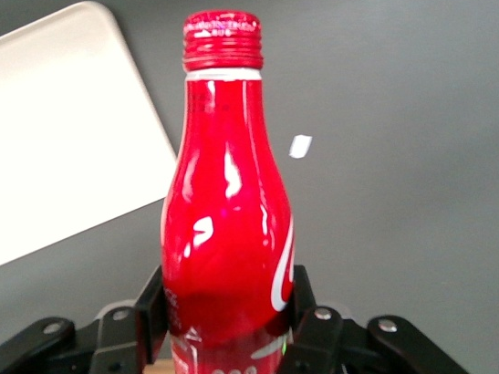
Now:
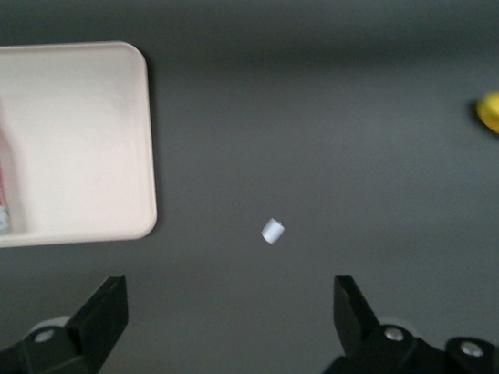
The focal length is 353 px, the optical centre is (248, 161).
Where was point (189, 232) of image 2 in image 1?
hidden
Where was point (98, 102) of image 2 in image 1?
[78, 74]
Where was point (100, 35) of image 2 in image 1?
[54, 2]
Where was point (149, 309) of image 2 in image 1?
hidden
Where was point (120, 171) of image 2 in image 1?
[126, 135]
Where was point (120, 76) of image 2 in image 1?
[90, 38]
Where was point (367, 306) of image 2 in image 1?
on the gripper
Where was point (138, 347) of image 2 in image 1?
hidden
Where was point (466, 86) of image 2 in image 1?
out of view
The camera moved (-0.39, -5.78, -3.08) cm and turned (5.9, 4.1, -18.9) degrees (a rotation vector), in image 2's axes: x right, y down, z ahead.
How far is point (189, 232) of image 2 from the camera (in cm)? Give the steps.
In image 1: hidden, so can't triangulate
Estimated depth ~ 50.5 cm
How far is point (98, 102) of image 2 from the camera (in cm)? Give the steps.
In image 1: (78, 74)
Lens distortion: small
With the camera's turn undone = (78, 74) rotated by (-5.9, -4.1, 18.9) degrees = (84, 54)
Shift in y = 54 - 102 = -48 px
Pixels from centre = 54 - 161 = -107 px
Depth = (focal length * move down - pixels from centre * move ahead) / shift = (353 * (-5.78) - (-107) * (-3.08)) / (-48) = (-2040.34 - 329.56) / (-48) = -2369.9 / (-48) = 49.4 cm
